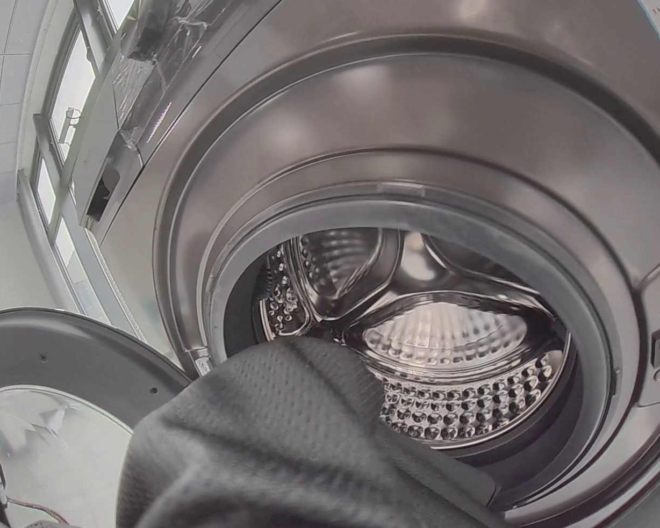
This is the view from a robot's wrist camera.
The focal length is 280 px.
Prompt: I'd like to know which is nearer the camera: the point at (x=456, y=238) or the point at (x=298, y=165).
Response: the point at (x=456, y=238)

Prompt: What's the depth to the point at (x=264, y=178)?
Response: 6.5 in

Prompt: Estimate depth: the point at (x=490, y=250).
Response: 4.9 in

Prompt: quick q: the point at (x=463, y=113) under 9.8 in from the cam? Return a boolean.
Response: true

